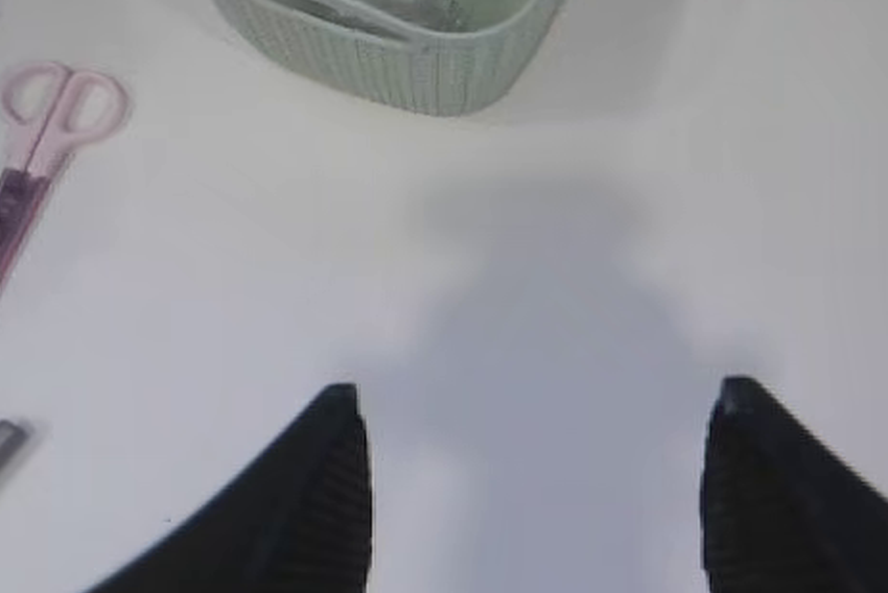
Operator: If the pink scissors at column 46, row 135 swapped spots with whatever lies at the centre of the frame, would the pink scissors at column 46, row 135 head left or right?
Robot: right
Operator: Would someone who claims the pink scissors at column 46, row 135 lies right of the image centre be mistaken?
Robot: yes
